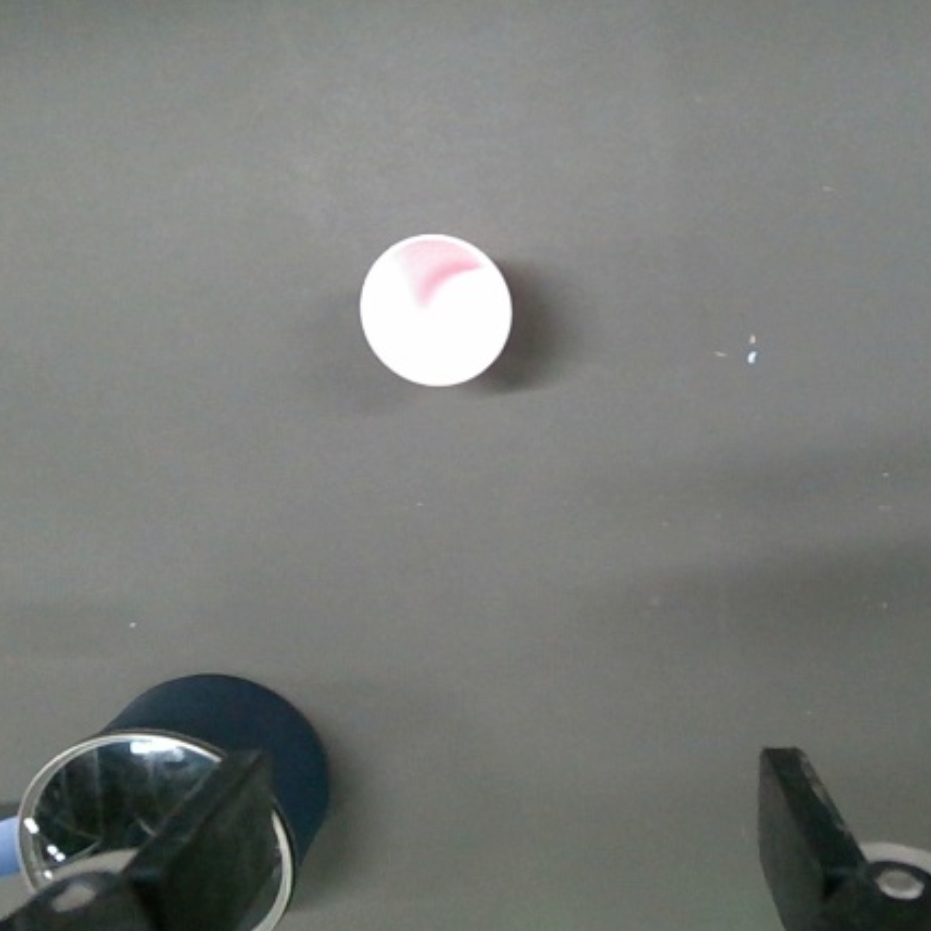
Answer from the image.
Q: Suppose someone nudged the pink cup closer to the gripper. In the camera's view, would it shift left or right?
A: right
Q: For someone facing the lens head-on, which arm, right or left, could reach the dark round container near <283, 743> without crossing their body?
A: right
